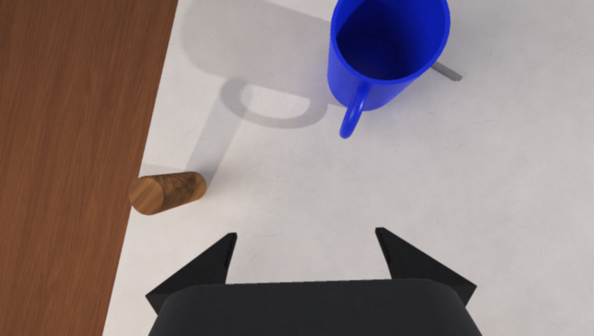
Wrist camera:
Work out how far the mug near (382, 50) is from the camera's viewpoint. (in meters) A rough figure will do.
Approximately 0.24 meters
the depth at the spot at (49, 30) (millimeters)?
Approximately 1225 millimeters
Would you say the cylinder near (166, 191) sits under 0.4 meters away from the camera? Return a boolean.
True
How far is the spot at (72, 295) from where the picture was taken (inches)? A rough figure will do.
Approximately 50 inches
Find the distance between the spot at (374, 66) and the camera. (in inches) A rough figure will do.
Approximately 9 inches
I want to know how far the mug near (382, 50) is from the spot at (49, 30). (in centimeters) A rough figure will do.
Approximately 179 centimeters
